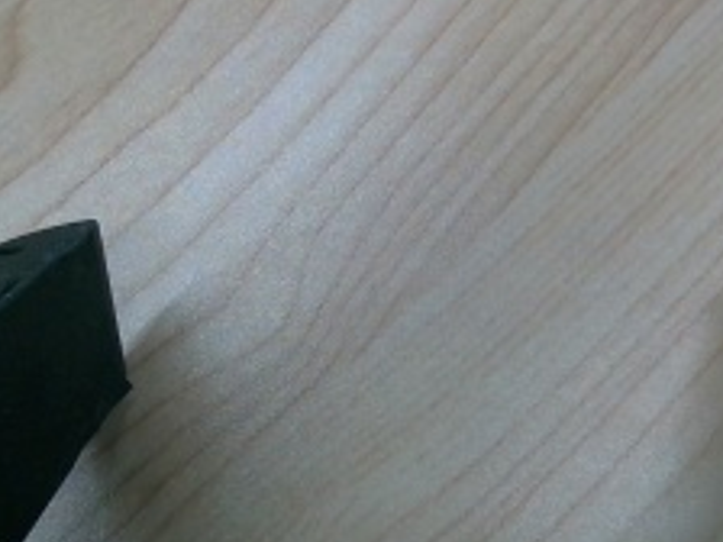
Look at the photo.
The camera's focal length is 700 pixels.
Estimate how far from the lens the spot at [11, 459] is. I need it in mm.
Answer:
66 mm
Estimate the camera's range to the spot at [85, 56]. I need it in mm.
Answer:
120 mm
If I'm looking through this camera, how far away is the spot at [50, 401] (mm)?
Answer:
72 mm
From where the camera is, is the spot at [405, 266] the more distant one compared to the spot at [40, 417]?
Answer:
yes
